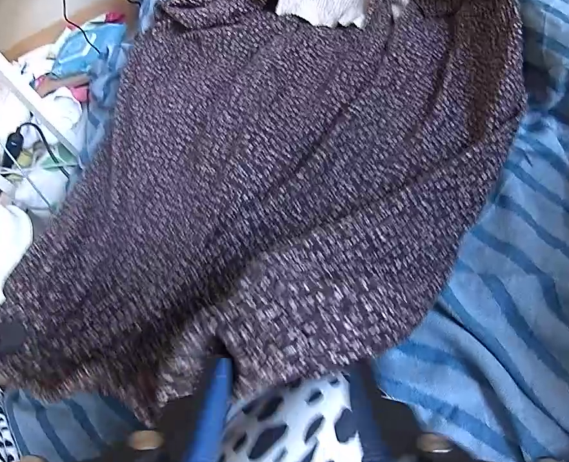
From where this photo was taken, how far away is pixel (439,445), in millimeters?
75mm.
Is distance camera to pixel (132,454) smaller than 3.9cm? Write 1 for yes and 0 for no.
0
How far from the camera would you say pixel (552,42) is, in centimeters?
27.6cm.
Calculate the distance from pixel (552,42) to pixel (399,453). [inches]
14.8in.
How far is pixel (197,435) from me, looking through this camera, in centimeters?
8.0cm.
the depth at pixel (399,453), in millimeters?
73mm.
